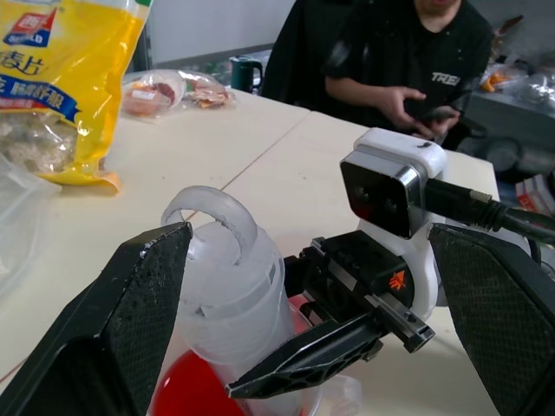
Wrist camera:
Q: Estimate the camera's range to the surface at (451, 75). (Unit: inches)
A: 36.2 inches.
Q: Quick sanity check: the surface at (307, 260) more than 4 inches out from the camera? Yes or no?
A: Yes.
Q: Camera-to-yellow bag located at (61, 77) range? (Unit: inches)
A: 15.1 inches.
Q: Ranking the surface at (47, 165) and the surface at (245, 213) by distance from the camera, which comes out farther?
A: The surface at (47, 165).
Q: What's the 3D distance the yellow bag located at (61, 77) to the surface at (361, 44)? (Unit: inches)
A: 31.3 inches.
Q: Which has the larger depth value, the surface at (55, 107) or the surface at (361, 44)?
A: The surface at (361, 44).
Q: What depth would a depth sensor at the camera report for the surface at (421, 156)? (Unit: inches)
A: 5.9 inches.
